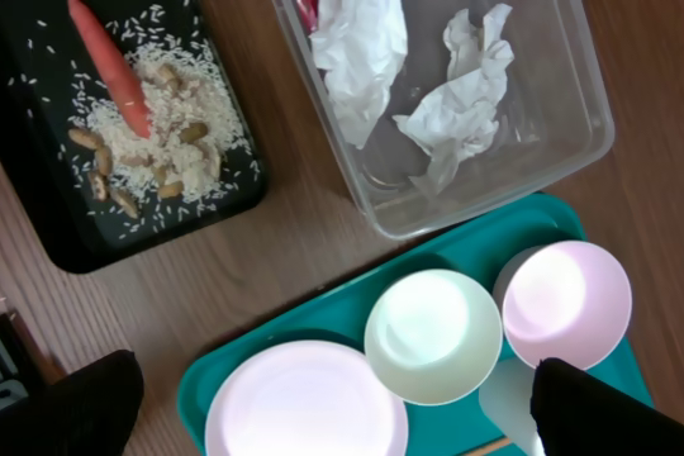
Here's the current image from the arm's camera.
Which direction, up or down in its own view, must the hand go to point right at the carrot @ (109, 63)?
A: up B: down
A
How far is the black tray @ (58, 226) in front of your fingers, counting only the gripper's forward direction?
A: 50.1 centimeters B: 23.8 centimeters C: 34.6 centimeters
B
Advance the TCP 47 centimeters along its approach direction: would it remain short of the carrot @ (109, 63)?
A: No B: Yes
A
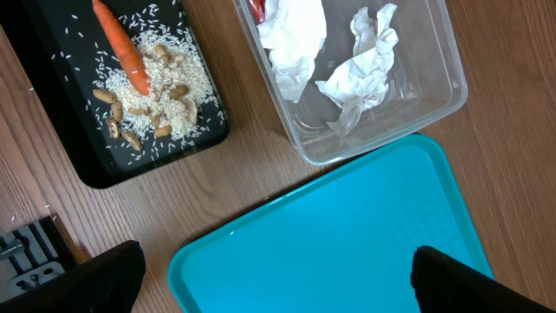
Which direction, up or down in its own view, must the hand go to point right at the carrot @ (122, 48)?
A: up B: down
A
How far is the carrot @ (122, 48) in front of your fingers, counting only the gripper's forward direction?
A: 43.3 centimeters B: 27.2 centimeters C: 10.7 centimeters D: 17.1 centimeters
B
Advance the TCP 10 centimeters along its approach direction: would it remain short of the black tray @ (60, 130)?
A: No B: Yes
B
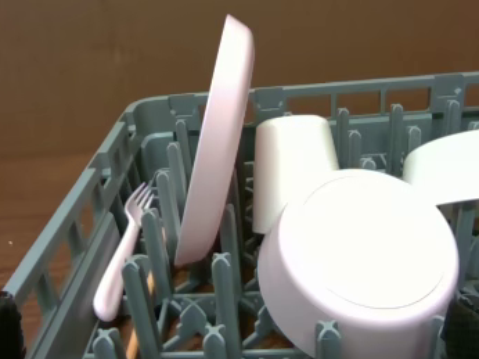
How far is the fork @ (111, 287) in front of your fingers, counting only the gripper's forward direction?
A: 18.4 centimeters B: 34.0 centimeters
A
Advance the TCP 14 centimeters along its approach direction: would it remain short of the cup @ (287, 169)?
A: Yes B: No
A
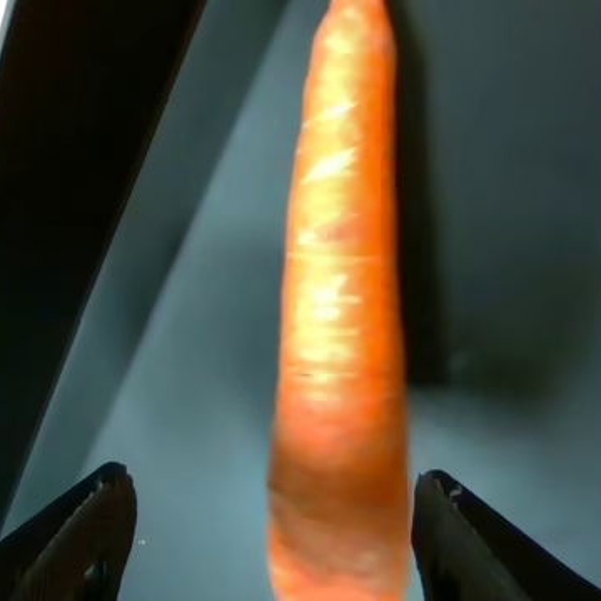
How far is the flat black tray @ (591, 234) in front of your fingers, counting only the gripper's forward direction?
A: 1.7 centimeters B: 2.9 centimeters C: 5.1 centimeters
B
